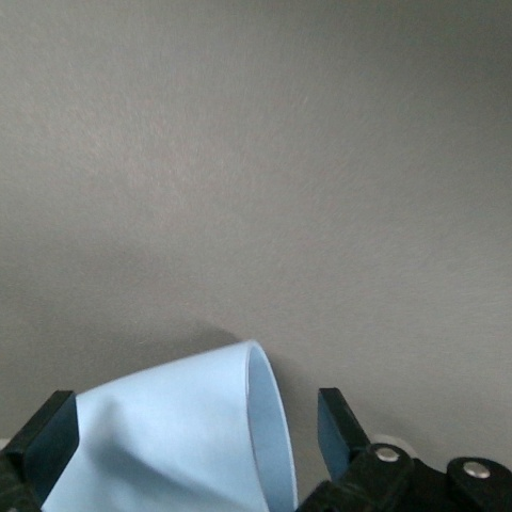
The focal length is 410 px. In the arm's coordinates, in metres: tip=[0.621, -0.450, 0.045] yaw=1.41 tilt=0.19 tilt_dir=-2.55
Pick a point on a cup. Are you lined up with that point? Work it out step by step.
Cup: pixel (169, 442)
Spot straight below the gripper: (199, 416)
Error right in the picture ≈ -0.007 m
Error up in the picture ≈ -0.001 m
Picture right, in the arm's axes = (cos(yaw), sin(yaw)) = (cos(1.41), sin(1.41)) = (0.160, 0.987)
Picture up, in the arm's axes = (-sin(yaw), cos(yaw)) = (-0.987, 0.160)
Move = error right * picture right + error up * picture up = -0.007 * (0.160, 0.987) + (-0.001) * (-0.987, 0.160) = (0.000, -0.007) m
New position = tip + move = (0.621, -0.450) + (0.000, -0.007) = (0.621, -0.457) m
Distance to move = sqrt(0.000^2 + (-0.007)^2) = 0.007 m
Lined up (within 0.02 m)? 0.007 < 0.02, so yes
